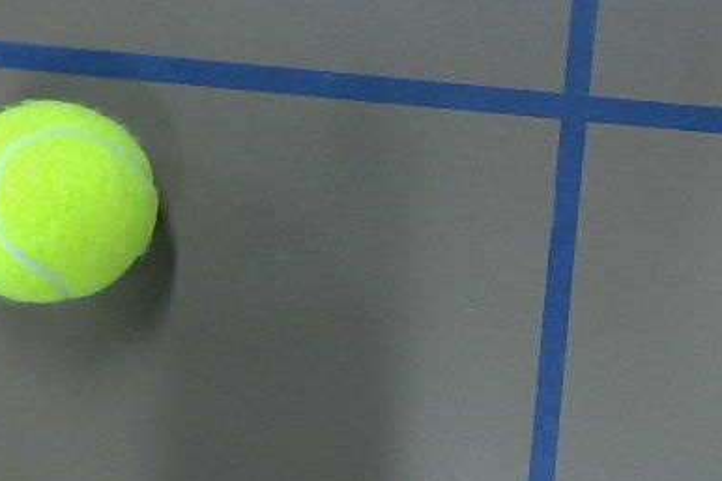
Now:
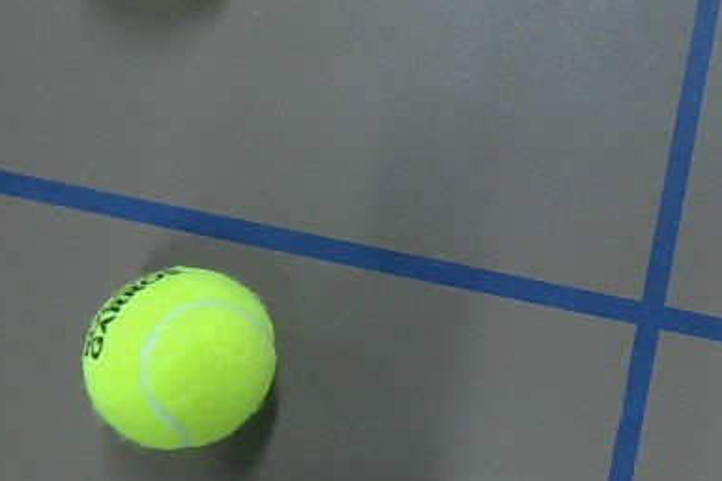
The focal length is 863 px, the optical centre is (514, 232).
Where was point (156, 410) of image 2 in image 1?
[14, 255]
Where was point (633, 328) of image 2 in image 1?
[557, 122]
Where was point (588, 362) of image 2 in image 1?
[511, 166]
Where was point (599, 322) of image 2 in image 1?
[519, 121]
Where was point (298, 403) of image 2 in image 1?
[197, 245]
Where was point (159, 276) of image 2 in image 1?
[1, 110]
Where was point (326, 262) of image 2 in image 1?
[206, 88]
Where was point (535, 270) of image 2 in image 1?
[442, 71]
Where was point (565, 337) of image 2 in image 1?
[483, 142]
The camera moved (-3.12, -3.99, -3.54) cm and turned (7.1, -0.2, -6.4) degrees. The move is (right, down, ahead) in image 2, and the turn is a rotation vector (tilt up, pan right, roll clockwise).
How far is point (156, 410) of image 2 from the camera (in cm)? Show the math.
Match in image 1: (14, 255)
Lens distortion: small
Corrected for the turn = (14, 255) rotated by (-7.1, 0.2, 6.4) degrees = (9, 306)
Shift in x = 9 - 156 = -147 px
Pixels from centre = 9 - 514 = -505 px
Depth = (focal length · move right - pixels from centre · move ahead) / shift = (863 · (-3.12) - (-505) · (-3.54)) / (-147) = (-2692.56 - 1787.7) / (-147) = -4480.26 / (-147) = 30.5 cm
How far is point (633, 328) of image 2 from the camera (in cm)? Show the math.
Match in image 1: (557, 122)
Lens distortion: small
Corrected for the turn = (557, 122) rotated by (-7.1, 0.2, 6.4) degrees = (566, 235)
Shift in y = 235 - 328 = -93 px
Pixels from centre = 235 - 232 = 3 px
Depth = (focal length · move down - pixels from centre · move ahead) / shift = (863 · (-3.99) - 3 · (-3.54)) / (-93) = (-3443.37 - (-10.62)) / (-93) = -3432.75 / (-93) = 36.9 cm
